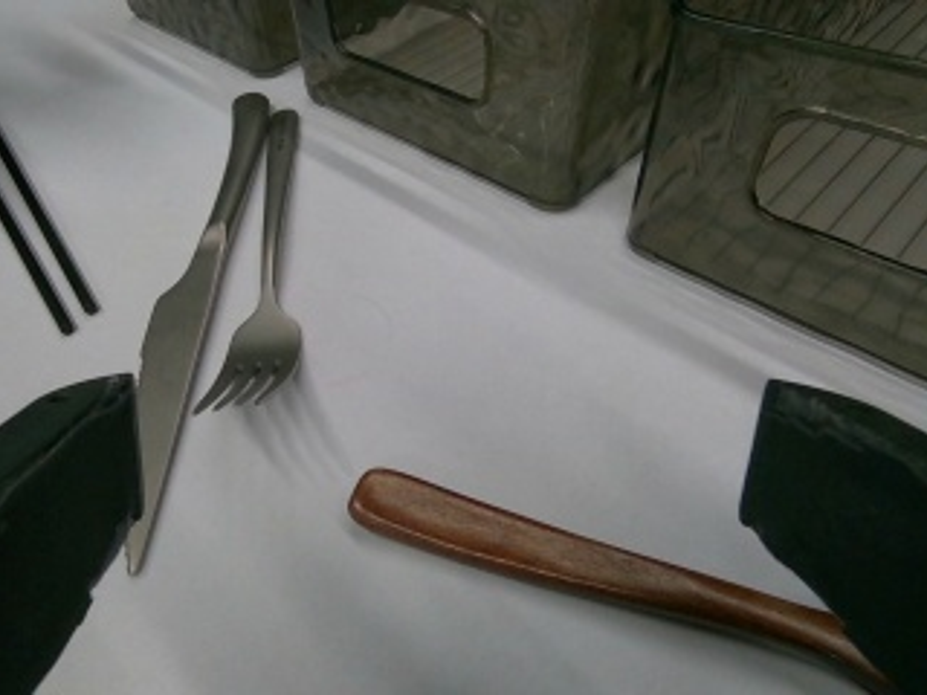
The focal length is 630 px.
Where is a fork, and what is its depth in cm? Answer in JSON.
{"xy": [262, 351], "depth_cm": 19.5}
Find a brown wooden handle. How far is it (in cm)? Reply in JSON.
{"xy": [404, 508], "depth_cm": 15.3}
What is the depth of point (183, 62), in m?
0.349
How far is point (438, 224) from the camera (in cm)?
23.0
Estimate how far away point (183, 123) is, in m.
0.303
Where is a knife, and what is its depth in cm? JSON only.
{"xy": [183, 311], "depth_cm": 21.0}
